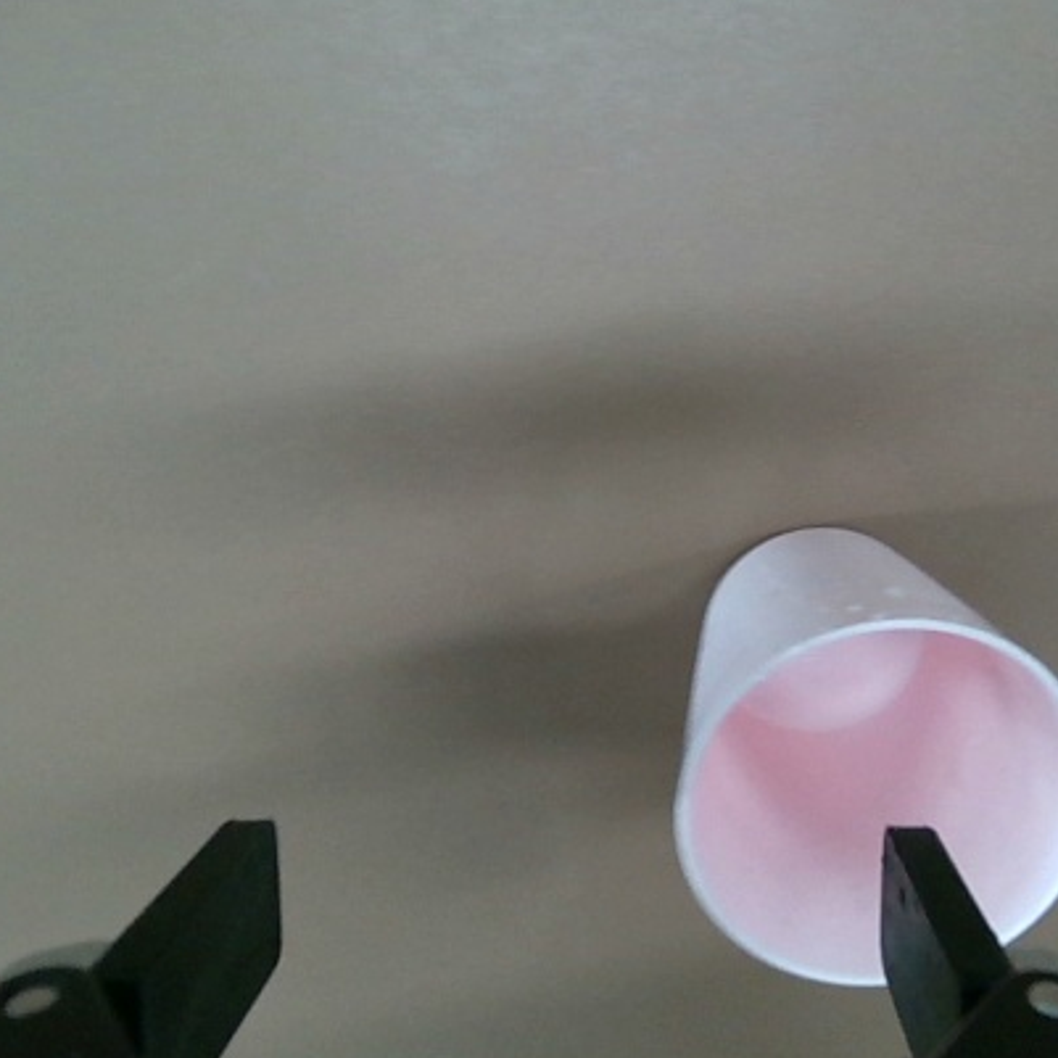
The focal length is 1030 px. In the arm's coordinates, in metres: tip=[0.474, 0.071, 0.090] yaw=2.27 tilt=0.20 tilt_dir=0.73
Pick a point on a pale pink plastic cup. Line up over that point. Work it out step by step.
Pale pink plastic cup: at (861, 703)
Where the gripper would land: (605, 596)
Offset right in the image ≈ 0.063 m
Offset up in the image ≈ -0.026 m
Image right, in the arm's axes = (cos(yaw), sin(yaw)) = (cos(2.27), sin(2.27)) = (-0.644, 0.765)
Image up, in the arm's axes = (-sin(yaw), cos(yaw)) = (-0.765, -0.644)
Move = offset right × image right + offset up × image up = 0.063 × (-0.644, 0.765) + (-0.026) × (-0.765, -0.644) = (-0.021, 0.065) m
New position = tip + move = (0.474, 0.071) + (-0.021, 0.065) = (0.453, 0.136) m
Distance to move = √((-0.021)² + 0.065²) = 0.068 m
Lined up already (within 0.02 m)? 0.068 ≥ 0.02, so no
